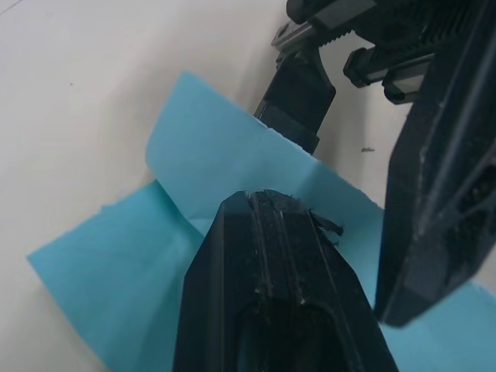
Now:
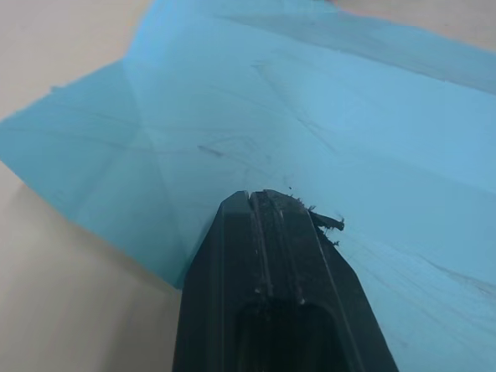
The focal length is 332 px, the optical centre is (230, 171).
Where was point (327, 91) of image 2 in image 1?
hidden
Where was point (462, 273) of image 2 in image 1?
out of view
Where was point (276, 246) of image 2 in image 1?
on the gripper
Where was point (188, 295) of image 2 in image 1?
on the gripper
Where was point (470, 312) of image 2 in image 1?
out of view
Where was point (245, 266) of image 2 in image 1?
on the gripper
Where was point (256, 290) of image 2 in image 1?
on the gripper
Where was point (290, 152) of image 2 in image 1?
hidden
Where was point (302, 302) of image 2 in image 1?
on the gripper
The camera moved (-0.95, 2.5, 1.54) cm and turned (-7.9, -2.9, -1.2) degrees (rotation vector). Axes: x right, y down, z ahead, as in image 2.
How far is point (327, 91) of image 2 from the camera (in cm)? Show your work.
In image 1: hidden, so can't triangulate
Estimated depth: about 11.9 cm
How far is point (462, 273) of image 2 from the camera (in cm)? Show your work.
In image 1: out of view, so can't triangulate
Estimated depth: about 8.5 cm
